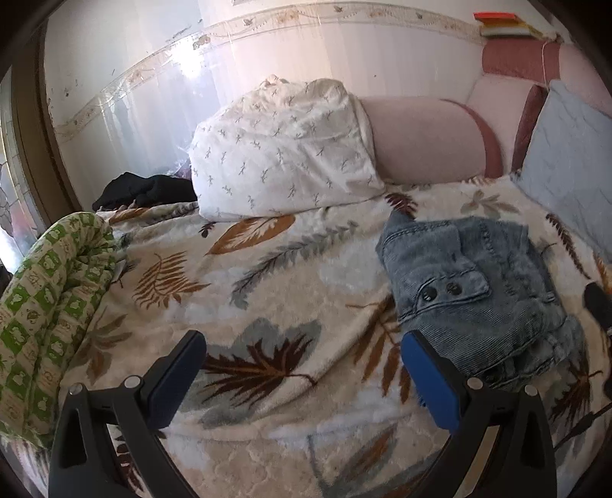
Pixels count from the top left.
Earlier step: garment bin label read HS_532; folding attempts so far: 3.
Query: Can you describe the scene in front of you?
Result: I'm looking down at a bed or couch covered with a cream blanket that has a brown and grey leaf pattern. A bundled piece of denim lies on the right, a green patterned cloth is on the left, and a white patterned pillow or bundle sits at the back beside pink cushions. My two gripper fingers show at the bottom of the view.
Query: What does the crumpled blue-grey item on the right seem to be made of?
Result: It seems to be made of denim.
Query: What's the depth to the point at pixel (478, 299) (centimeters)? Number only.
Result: 15.1
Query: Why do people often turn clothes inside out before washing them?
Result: It helps protect the outer surface from fading and wear.
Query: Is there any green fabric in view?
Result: Yes, there is.
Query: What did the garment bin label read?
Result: The garment bin label read HS_532.
